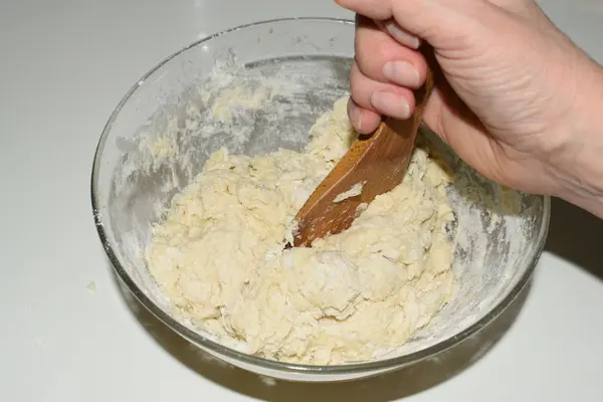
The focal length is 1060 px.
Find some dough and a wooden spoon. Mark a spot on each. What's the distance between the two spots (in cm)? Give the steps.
Dough: pixel (313, 279), depth ≈ 51.9 cm
Wooden spoon: pixel (365, 170), depth ≈ 53.5 cm
Difference across the image ≈ 6.0 cm
Depth difference = 53.5 − 51.9 = 1.6 cm
Total distance = √(difference across the image² + depth difference²) = √(6.0² + 1.6²) = 6.2 cm
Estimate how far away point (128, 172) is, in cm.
55.6
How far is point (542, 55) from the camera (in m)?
0.474
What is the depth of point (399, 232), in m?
0.547
